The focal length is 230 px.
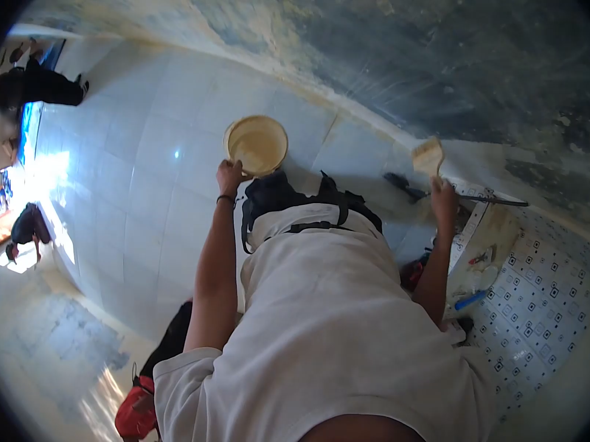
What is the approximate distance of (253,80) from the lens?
3.702 feet

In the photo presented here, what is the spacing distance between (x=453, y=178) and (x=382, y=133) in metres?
0.535

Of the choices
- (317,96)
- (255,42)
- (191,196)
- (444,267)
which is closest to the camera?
(444,267)

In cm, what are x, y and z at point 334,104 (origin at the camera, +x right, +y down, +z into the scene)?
(22.4, -67.4, 117.0)

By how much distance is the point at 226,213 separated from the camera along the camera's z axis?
49.6cm

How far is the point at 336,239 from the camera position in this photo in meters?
0.376

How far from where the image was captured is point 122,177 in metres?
1.315

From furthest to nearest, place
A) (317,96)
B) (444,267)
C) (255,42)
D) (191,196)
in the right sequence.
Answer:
(191,196), (317,96), (255,42), (444,267)

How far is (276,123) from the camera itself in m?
0.632

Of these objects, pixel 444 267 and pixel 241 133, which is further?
pixel 241 133

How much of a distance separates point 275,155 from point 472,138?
702 mm

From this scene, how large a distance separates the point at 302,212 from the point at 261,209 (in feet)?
0.414

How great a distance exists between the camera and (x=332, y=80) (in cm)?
82.6

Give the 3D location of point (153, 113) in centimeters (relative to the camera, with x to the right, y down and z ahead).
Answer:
(-95.9, -71.0, 117.5)

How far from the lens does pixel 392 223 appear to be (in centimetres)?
144.4

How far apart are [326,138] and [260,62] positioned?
584mm

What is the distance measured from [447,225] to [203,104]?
1.398m

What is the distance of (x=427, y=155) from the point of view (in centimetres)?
51.6

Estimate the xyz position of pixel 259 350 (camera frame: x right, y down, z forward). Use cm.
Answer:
(-3.5, 12.5, 19.2)

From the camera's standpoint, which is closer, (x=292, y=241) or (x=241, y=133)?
(x=292, y=241)

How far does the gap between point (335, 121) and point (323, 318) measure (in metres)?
1.226

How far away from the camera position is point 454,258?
961 mm
